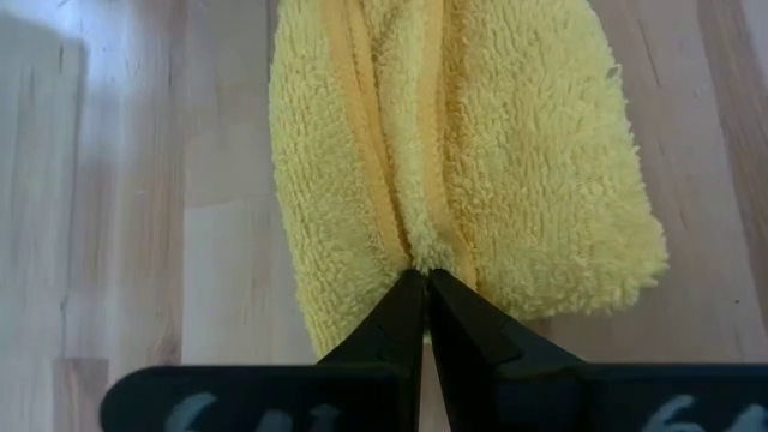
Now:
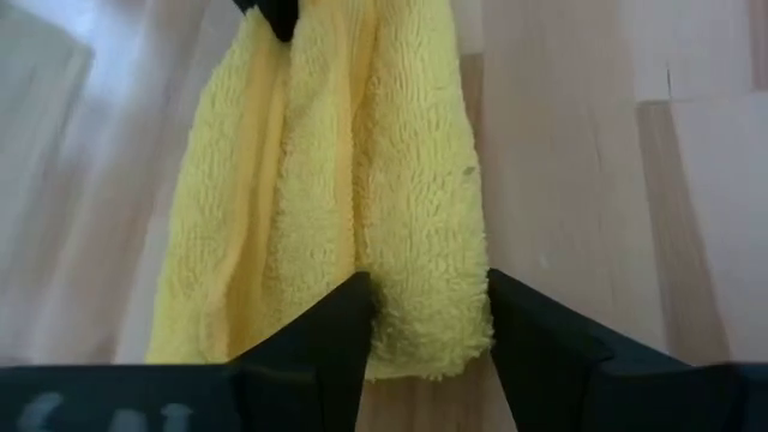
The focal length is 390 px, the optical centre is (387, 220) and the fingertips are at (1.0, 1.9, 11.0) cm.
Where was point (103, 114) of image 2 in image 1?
[114, 106]
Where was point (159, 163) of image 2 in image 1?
[179, 148]
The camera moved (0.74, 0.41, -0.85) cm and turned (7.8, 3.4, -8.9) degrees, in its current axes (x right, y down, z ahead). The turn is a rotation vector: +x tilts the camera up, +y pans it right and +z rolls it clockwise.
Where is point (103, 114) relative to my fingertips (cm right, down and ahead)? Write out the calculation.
Same point in image 1: (114, 106)
Lens distortion: small
With the camera's turn undone = (114, 106) rotated by (-7.8, -3.4, 8.9) degrees = (107, 116)
Shift in x = 107 - 103 = 4 px, too small to triangulate
Estimated depth ~ 20.1 cm
Right of the camera ~ -14.8 cm
Down from the camera ~ -5.5 cm
From the fingertips = (right, down, depth) - fingertips = (-14.8, -5.5, 20.1) - (1.0, 1.9, 11.0) = (-15.8, -7.4, 9.1) cm
If I closed now, would that point be between the fingertips? no
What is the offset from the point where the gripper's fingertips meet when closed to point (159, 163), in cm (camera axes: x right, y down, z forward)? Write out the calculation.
Same point in image 1: (179, 148)
Lens distortion: small
With the camera's turn undone = (179, 148) rotated by (-7.8, -3.4, 8.9) degrees = (163, 167)
Shift in x = 163 - 159 = 4 px, too small to triangulate
Estimated depth ~ 17.7 cm
Right of the camera ~ -10.5 cm
Down from the camera ~ -2.6 cm
From the fingertips = (right, down, depth) - fingertips = (-10.5, -2.6, 17.7) - (1.0, 1.9, 11.0) = (-11.5, -4.5, 6.7) cm
If I closed now, would that point be between the fingertips? no
